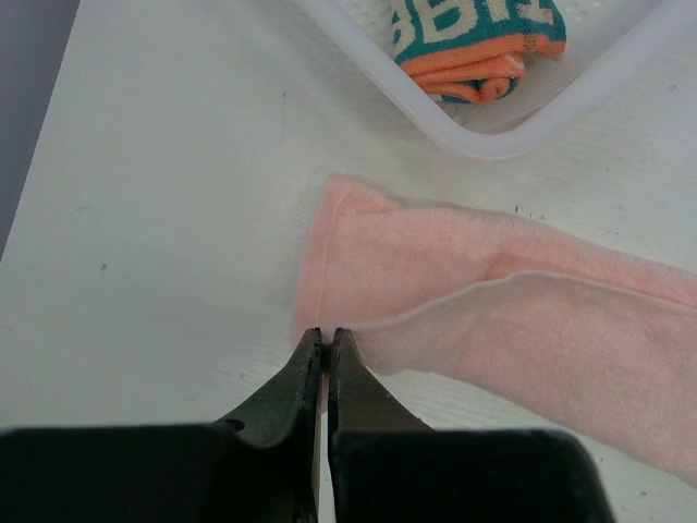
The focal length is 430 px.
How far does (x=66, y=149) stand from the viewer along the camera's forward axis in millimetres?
318

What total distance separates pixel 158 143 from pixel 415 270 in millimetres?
212

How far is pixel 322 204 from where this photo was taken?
11.21 inches

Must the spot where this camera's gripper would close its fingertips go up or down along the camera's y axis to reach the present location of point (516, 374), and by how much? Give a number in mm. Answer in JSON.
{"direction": "down", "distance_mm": 44}

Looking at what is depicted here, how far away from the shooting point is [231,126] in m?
0.308

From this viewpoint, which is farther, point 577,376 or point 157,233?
point 157,233

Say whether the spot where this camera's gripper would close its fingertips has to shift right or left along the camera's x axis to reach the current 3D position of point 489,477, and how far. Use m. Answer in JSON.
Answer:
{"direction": "right", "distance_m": 0.018}

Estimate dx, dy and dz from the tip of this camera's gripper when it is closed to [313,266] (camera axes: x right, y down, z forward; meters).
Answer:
(-0.019, -0.024, 0.127)

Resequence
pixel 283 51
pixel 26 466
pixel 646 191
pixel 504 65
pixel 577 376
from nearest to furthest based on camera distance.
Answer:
1. pixel 26 466
2. pixel 504 65
3. pixel 577 376
4. pixel 646 191
5. pixel 283 51

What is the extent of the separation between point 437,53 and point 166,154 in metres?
0.203

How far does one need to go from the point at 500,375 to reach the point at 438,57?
19.7 centimetres

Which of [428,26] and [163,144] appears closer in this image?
[428,26]

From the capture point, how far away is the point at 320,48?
30.6 cm

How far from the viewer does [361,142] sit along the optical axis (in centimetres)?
29.9

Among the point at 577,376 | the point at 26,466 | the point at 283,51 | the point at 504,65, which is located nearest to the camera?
the point at 26,466

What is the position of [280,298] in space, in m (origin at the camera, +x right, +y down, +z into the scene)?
(-0.053, 0.023, 0.298)

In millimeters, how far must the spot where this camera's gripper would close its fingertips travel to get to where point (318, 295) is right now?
127

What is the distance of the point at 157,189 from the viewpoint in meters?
0.310

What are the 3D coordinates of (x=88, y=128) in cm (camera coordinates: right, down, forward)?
(-20.2, -10.4, 31.8)

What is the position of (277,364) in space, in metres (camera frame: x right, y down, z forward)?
(-0.055, 0.069, 0.296)

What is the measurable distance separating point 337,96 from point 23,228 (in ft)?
0.841

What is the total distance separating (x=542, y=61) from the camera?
0.290 metres

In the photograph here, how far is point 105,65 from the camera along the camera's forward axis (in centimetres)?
32.0

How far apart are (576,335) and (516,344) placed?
0.037 metres

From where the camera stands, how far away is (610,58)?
0.606 feet

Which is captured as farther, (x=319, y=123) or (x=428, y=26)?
(x=319, y=123)

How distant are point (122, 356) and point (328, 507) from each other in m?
0.300
